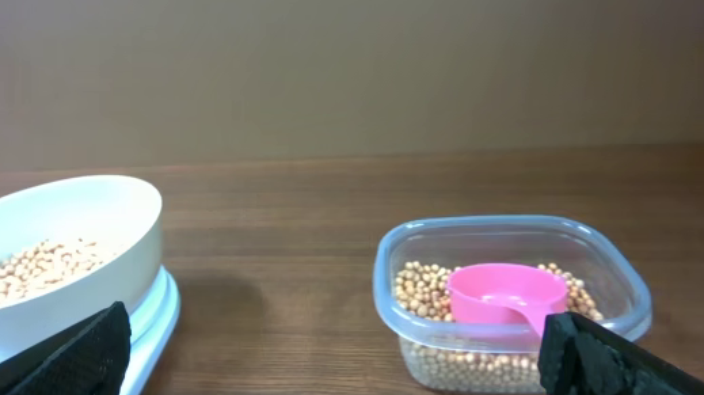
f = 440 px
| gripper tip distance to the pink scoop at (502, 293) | 25.2 cm |
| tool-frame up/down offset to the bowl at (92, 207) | Down 11.7 cm |
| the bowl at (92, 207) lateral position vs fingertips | Left 22.1 cm |
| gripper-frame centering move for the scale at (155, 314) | Left 14.2 cm, down 16.3 cm |
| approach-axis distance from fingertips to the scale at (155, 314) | 18.1 cm |
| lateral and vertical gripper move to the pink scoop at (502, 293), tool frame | Right 11.3 cm, down 13.9 cm |
